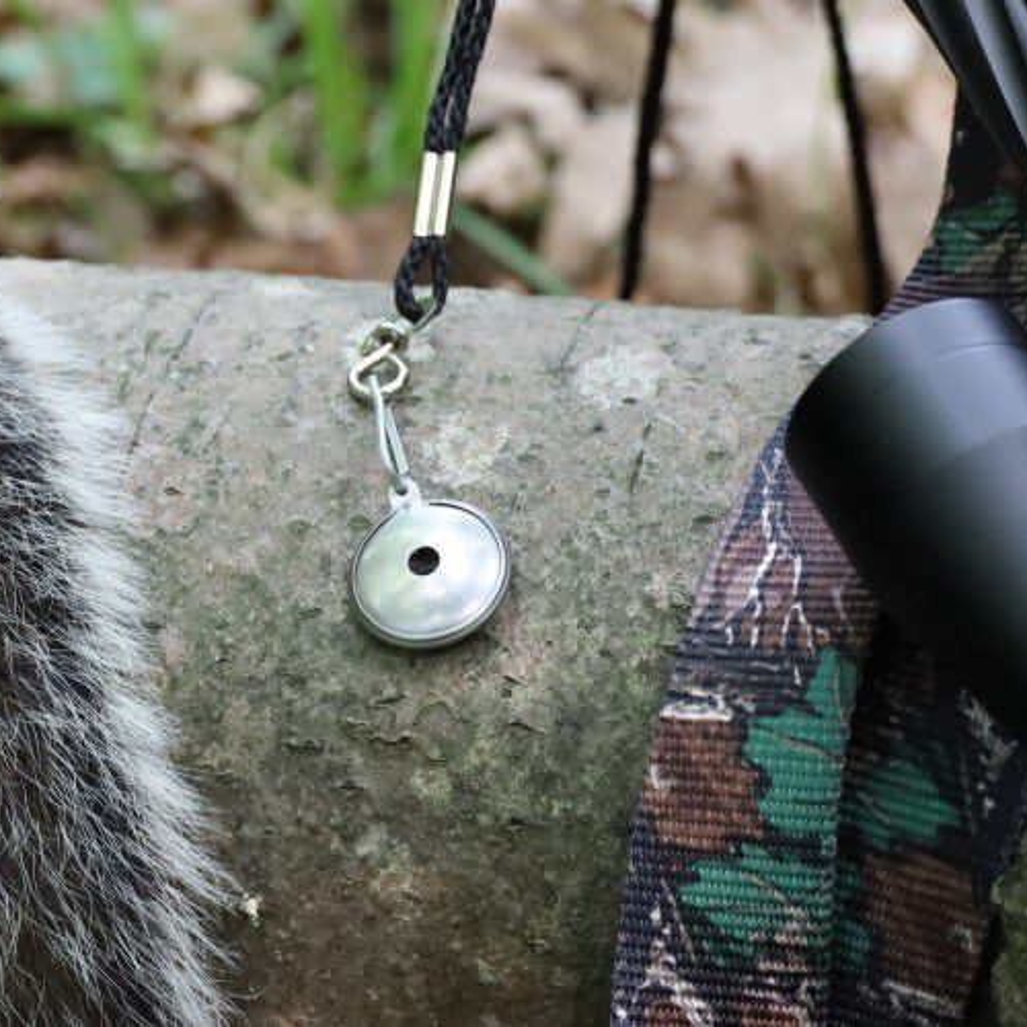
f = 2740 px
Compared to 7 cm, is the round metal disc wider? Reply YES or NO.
NO.
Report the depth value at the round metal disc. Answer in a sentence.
The round metal disc is at a depth of 49.2 cm.
